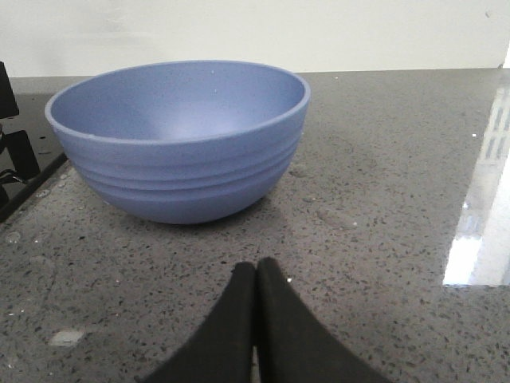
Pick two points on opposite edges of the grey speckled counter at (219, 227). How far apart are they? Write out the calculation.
Real span ≈ 27.0 cm
Opposite edges: (9, 227), (456, 227)
Span in the image = 456 - 9 = 447 px
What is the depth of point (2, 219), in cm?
24.6
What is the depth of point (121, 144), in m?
0.168
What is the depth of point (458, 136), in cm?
34.4
